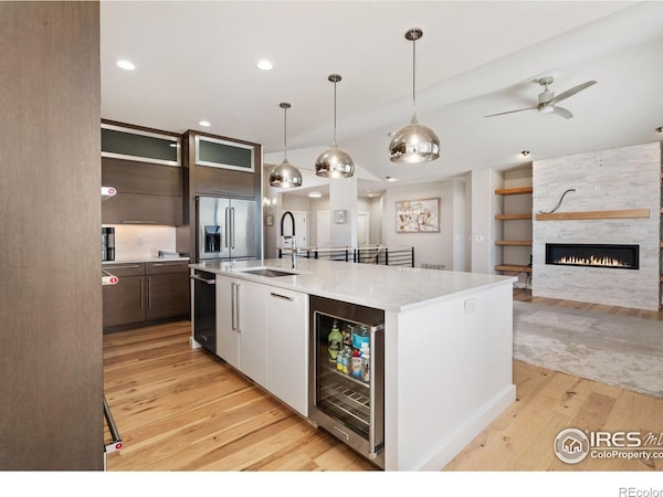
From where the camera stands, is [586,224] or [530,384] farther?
[586,224]

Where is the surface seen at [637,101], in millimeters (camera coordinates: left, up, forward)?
(-3955, 1907, 4266)

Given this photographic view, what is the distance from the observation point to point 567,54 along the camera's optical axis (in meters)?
3.11

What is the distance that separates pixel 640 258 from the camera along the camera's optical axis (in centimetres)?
502

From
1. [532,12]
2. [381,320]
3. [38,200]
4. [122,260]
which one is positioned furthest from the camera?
[122,260]

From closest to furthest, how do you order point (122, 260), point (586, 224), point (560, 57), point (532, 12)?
point (532, 12)
point (560, 57)
point (122, 260)
point (586, 224)

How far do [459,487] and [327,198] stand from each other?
36.9 ft

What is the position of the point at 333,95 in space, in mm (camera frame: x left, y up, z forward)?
(-19, 1546, 3378)

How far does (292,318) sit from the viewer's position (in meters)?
1.98

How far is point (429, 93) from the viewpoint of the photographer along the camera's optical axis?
377 centimetres

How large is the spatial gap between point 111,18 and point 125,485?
260cm

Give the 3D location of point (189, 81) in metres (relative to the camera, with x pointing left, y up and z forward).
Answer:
(1.28, 1.52, 3.04)

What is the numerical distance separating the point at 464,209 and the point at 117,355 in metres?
7.82

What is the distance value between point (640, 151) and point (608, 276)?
6.39 ft

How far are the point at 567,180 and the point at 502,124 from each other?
62.5 inches

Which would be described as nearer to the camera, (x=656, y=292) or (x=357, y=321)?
(x=357, y=321)

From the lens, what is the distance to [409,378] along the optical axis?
147cm

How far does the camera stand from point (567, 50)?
303 centimetres

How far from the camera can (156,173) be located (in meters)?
4.45

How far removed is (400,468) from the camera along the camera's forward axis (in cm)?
144

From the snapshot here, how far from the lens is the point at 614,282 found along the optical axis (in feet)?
17.2

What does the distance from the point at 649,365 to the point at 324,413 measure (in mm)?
2919
